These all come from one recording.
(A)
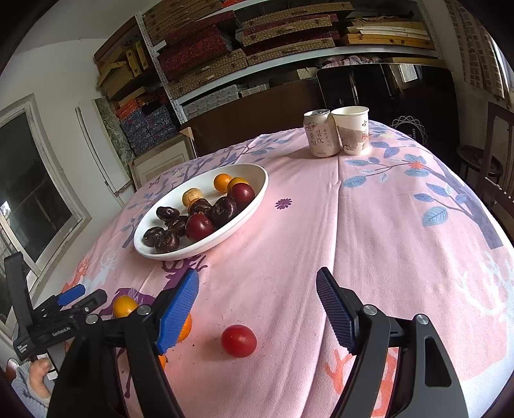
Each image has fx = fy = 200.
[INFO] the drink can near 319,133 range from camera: 33.7 centimetres
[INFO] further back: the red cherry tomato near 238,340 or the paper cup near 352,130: the paper cup
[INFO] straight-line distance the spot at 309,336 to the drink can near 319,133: 33.3 centimetres
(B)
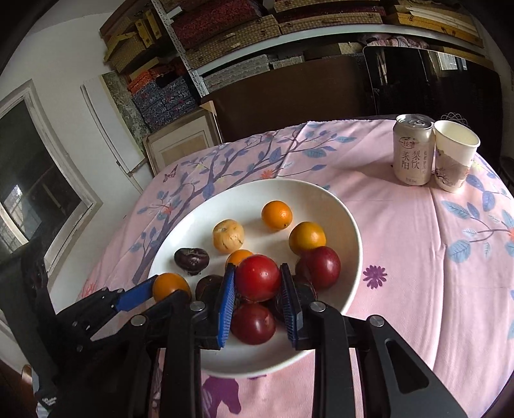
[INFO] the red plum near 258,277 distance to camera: 10.6 centimetres
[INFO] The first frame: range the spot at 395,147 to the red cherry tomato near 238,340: 38.7 centimetres
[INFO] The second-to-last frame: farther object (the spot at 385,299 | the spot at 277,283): the spot at 277,283
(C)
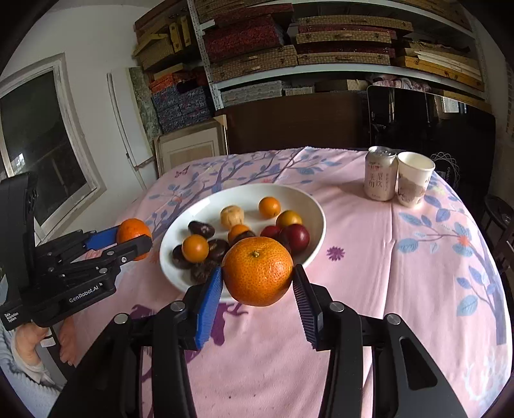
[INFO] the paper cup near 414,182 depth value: 24.7 centimetres
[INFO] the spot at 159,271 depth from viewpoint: 29.7 centimetres
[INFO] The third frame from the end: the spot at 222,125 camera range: 114.7 centimetres
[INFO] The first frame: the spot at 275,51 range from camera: 82.9 centimetres
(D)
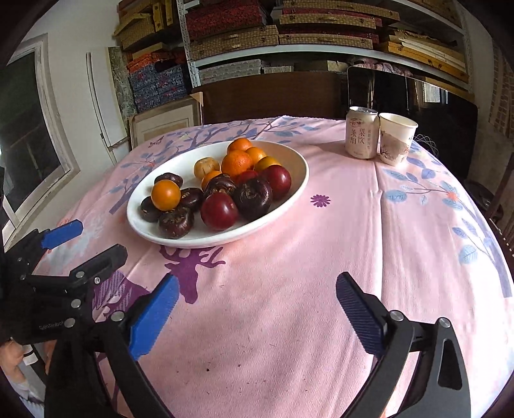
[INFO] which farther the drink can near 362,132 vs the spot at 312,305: the drink can near 362,132
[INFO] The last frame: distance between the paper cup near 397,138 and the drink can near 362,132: 6.5 centimetres
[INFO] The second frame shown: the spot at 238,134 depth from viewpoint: 108.4 centimetres
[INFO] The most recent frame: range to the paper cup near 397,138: 24.8 centimetres
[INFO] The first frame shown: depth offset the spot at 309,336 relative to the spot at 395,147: -15.4 centimetres
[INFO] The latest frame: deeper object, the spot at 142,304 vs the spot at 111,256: the spot at 111,256
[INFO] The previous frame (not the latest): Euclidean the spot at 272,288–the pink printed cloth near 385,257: 20.3 centimetres
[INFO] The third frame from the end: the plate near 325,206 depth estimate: 22.3 centimetres
